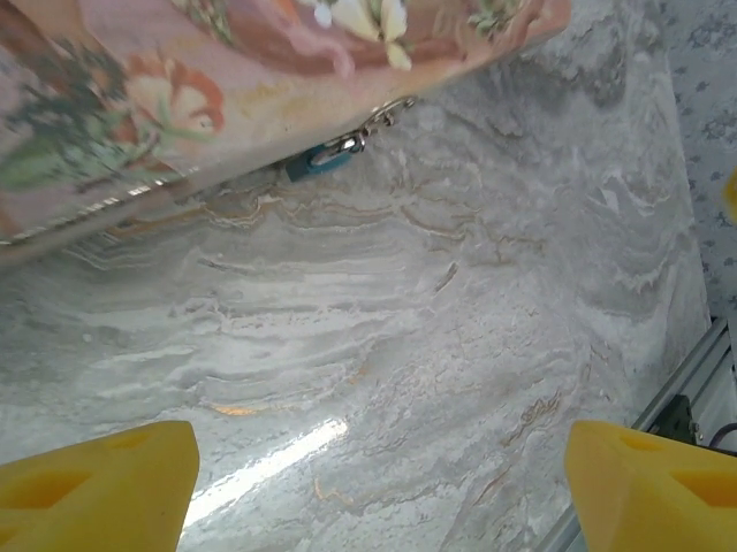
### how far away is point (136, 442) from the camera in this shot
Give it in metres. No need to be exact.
0.08 meters

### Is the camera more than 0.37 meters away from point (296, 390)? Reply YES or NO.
NO

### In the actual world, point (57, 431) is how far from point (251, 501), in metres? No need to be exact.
0.08 meters

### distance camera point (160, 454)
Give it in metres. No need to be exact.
0.08 meters

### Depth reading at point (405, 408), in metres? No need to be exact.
0.23 meters

